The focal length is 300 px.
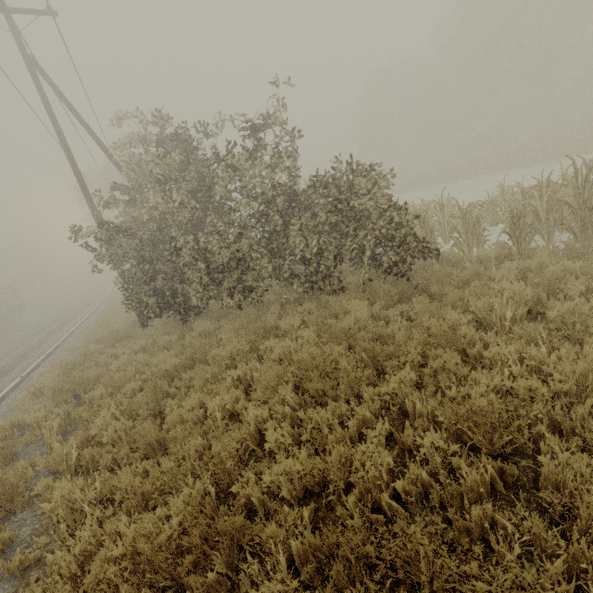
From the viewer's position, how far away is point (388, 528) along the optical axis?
9.00 ft

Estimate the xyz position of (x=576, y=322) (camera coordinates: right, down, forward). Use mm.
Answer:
(3988, 376, 4219)

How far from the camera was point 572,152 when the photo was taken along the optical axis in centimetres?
1884

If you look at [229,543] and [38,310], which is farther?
[38,310]

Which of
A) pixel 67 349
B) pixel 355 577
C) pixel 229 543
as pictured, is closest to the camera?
pixel 355 577

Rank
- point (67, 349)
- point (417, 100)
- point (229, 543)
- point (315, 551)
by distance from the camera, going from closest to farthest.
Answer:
point (315, 551) < point (229, 543) < point (67, 349) < point (417, 100)

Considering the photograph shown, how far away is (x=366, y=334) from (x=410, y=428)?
2.50 m

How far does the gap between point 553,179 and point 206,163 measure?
1831cm

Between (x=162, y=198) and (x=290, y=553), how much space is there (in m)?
8.81

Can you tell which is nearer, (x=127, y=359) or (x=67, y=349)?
(x=127, y=359)

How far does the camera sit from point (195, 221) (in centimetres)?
1026

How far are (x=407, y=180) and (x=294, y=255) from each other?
1245 inches

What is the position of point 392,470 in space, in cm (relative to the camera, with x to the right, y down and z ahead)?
(106, 191, 327)

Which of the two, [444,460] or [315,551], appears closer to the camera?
[315,551]

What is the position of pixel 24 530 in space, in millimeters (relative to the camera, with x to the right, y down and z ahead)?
(-3726, 3206, 4062)

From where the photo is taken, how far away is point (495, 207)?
1041cm

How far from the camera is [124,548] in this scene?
294cm

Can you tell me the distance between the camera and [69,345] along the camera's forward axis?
15.4 meters

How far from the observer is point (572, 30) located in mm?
22891

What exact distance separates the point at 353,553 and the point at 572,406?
2873 mm
